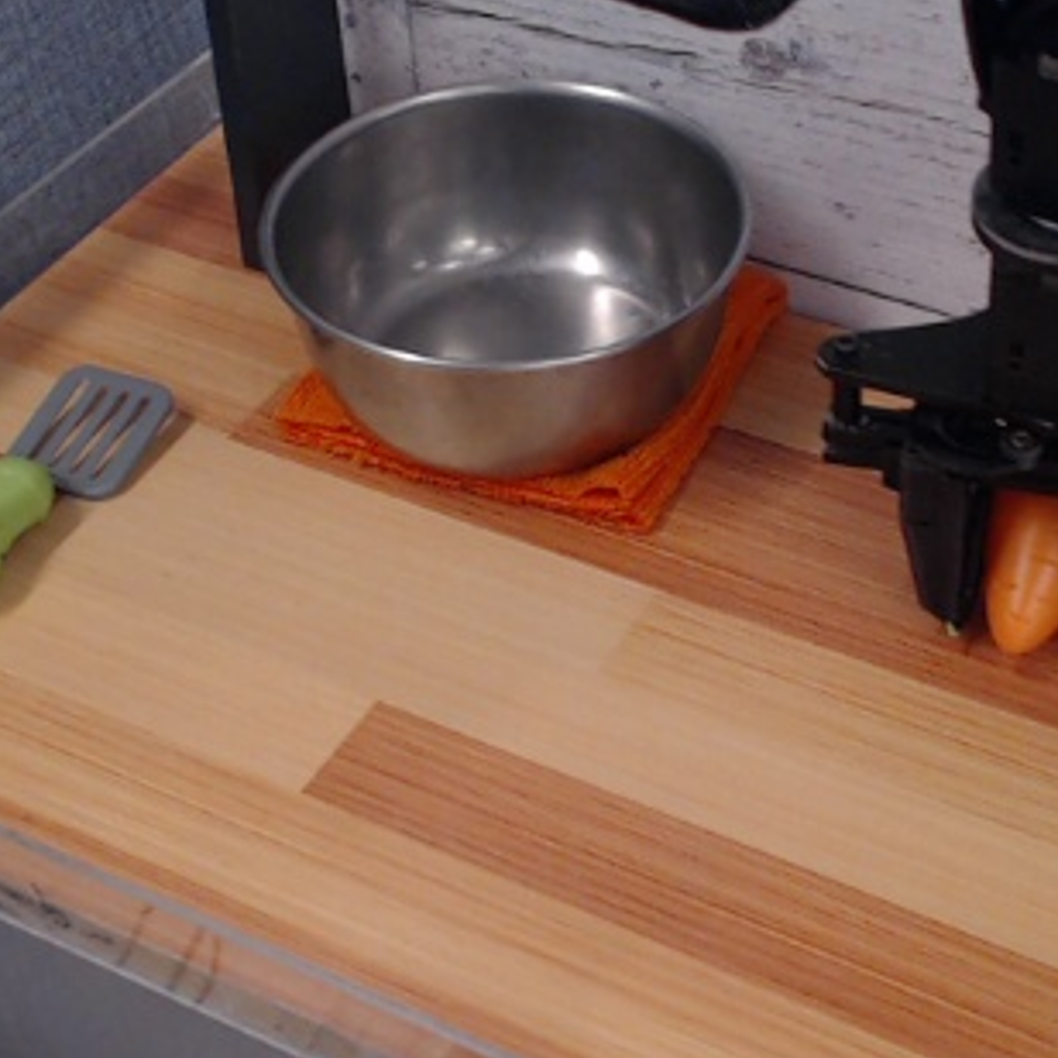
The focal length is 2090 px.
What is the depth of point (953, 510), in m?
0.447
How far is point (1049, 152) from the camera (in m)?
0.382
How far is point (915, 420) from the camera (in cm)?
44.4
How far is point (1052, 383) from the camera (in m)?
0.418
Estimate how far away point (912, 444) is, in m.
0.443
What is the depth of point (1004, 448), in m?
0.445
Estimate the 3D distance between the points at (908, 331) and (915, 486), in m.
0.033
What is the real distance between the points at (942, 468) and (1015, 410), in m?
0.022
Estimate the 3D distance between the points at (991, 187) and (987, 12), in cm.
3.3
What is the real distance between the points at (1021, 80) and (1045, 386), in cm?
6.8
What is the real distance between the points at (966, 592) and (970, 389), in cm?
5.6
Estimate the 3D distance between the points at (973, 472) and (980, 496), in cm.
2.0
